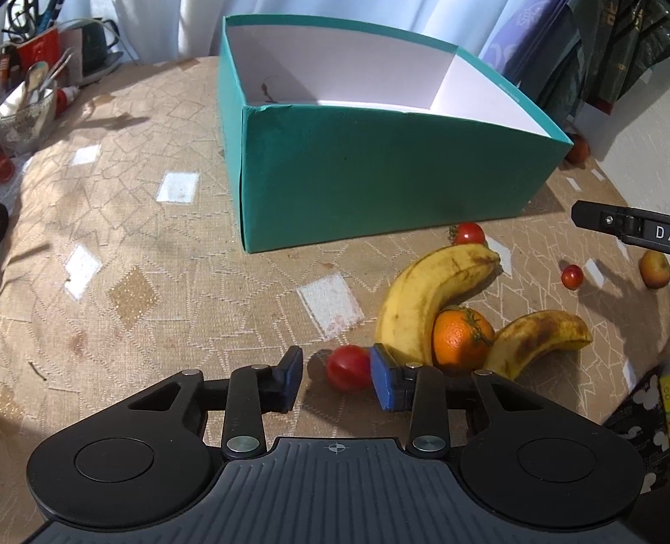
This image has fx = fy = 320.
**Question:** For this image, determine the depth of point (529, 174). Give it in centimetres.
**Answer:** 23.2 centimetres

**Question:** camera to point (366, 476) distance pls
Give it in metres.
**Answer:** 0.051 metres

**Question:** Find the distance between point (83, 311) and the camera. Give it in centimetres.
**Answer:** 15.8 centimetres

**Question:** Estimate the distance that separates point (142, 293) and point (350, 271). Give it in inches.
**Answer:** 5.6 inches

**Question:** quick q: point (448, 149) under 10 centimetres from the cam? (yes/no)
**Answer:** no

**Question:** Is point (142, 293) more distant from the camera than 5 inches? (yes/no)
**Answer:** yes

